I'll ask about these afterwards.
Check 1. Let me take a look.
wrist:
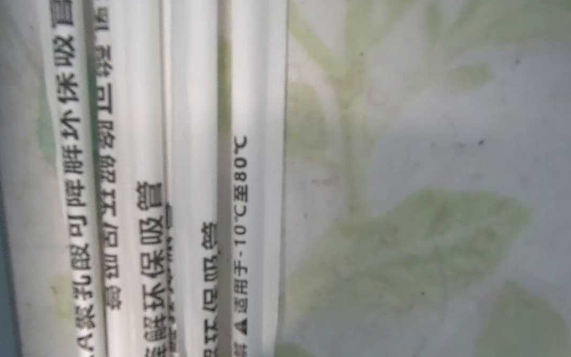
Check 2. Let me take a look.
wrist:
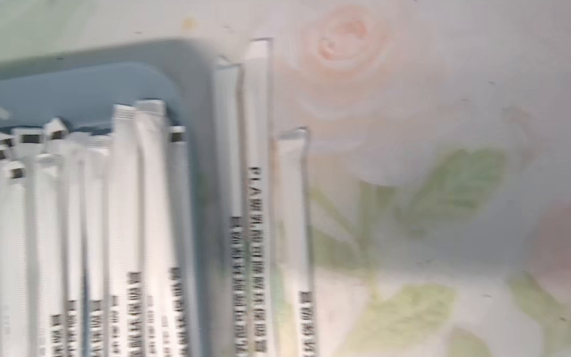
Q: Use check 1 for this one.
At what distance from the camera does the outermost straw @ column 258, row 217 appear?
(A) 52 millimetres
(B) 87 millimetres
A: B
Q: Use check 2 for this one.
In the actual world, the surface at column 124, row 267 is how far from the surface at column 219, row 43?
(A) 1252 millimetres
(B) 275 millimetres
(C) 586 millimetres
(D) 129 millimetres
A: D
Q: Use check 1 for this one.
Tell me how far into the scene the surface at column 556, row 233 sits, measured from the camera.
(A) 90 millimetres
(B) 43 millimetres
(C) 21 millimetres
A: A
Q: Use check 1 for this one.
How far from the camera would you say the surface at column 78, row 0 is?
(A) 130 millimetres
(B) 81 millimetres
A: B
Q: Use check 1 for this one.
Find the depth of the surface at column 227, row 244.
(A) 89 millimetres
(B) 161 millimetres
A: A
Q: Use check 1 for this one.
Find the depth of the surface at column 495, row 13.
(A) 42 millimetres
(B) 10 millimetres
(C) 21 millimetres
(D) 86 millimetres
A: D
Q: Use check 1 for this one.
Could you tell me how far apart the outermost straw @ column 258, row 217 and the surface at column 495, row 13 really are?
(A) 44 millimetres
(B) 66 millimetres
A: B
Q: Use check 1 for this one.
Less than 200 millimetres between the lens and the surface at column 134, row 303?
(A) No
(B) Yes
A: B
